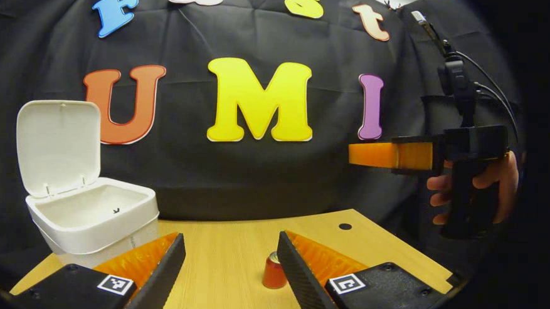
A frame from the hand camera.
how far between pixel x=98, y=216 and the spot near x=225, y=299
About 36.4 centimetres
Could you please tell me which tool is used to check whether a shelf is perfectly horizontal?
A spirit level
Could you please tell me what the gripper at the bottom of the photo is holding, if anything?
Nothing; its jaws are open
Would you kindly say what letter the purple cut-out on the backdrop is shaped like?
The letter I
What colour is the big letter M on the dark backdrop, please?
The big letter M is yellow.
